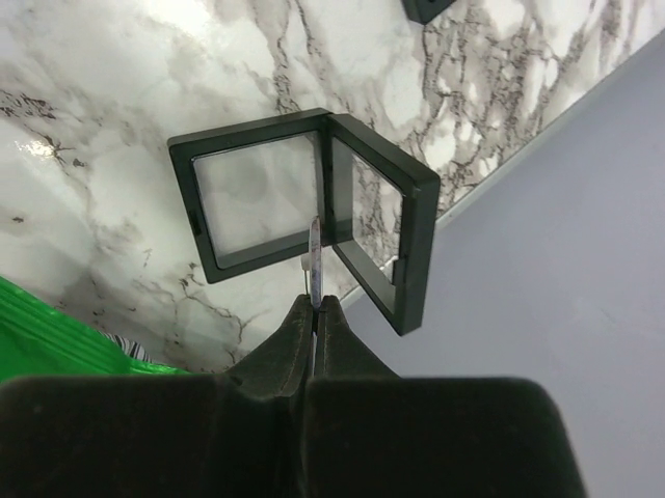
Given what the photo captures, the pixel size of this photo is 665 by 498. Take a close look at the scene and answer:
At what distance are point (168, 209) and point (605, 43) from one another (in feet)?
0.862

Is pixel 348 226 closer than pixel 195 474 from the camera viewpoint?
No

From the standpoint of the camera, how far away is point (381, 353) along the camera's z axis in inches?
10.78

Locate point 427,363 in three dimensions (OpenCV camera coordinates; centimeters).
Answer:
(5.8, 7.1, 25.7)

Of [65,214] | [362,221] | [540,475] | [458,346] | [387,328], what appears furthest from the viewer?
[387,328]

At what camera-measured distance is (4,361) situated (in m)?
0.121

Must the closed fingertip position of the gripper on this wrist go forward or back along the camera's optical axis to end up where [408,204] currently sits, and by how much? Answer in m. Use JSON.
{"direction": "back", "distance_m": 0.022}

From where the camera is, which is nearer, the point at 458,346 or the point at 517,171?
the point at 458,346

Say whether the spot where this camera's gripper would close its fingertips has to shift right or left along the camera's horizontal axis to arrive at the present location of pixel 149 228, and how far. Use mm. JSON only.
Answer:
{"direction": "left", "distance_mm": 74}

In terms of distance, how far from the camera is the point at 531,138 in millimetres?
258

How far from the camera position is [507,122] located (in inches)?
9.41

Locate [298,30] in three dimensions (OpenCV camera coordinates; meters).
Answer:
(-0.014, -0.086, 0.158)

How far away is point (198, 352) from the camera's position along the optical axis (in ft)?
0.741

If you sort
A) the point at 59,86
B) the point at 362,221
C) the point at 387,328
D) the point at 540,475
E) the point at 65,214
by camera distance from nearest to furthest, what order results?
the point at 540,475 → the point at 59,86 → the point at 65,214 → the point at 362,221 → the point at 387,328

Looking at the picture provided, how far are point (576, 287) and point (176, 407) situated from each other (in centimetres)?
26.1

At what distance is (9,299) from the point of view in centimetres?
12.0

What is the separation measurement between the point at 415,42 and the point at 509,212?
0.150m

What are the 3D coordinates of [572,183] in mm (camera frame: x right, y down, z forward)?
(163, -47, 279)

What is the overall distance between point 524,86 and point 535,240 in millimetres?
98

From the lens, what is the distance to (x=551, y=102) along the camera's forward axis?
0.246 metres

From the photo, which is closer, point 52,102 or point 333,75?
point 52,102

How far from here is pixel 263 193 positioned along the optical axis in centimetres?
18.6

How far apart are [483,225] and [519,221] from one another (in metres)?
0.023

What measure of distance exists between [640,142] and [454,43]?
0.172m

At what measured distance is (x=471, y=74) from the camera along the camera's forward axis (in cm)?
20.7

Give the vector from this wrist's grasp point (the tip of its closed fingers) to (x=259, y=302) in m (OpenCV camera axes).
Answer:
(-0.036, 0.009, 0.078)

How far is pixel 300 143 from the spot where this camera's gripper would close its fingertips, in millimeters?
77
